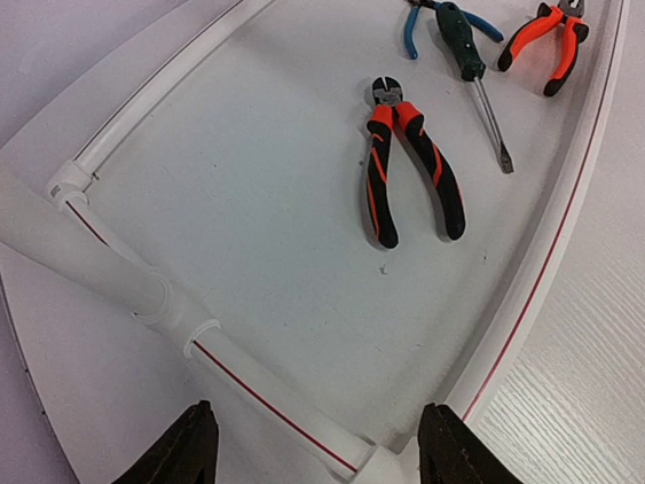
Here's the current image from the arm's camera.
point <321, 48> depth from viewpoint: 0.363 m
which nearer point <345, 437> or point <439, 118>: Point <345, 437>
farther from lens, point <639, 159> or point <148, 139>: Point <148, 139>
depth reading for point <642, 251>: 0.238 m
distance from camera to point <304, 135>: 0.321 m
